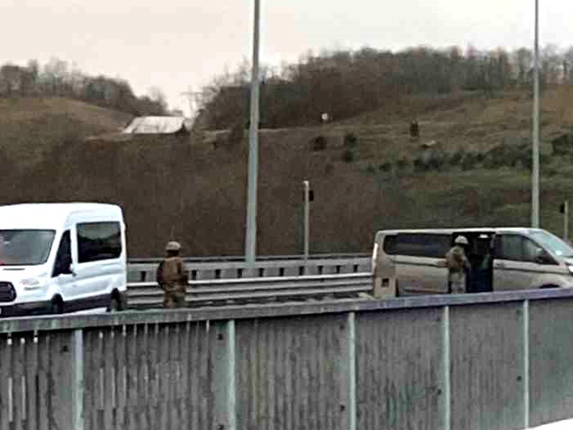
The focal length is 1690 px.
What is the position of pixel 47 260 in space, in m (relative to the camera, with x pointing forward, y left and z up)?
(30.59, 4.31, -0.82)

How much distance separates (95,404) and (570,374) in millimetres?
5563

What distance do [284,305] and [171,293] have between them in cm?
1628

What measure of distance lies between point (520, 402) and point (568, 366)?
88cm

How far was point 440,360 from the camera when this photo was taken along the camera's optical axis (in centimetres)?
1158

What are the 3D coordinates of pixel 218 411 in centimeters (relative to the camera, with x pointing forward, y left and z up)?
(954, 38, -111)

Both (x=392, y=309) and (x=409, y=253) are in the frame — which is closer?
(x=392, y=309)

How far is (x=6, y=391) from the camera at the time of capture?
26.4 ft

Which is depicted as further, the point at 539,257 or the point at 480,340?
the point at 539,257

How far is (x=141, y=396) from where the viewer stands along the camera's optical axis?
29.6 feet

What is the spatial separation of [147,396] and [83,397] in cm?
59

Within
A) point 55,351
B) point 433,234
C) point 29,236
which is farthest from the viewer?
point 433,234

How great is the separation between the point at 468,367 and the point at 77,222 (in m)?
20.1

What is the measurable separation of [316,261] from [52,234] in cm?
2254

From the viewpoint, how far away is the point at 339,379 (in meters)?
10.6

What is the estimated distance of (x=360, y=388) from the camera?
35.5 feet

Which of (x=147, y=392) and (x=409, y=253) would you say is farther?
(x=409, y=253)

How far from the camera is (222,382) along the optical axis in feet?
31.6

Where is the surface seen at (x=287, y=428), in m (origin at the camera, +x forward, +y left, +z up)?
(10.12, 0.00, -1.28)

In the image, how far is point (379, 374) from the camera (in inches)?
430

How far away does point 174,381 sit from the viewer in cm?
920

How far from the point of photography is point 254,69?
41.4 m

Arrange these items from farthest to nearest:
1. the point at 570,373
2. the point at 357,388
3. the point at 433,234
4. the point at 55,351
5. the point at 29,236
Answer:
the point at 433,234 → the point at 29,236 → the point at 570,373 → the point at 357,388 → the point at 55,351
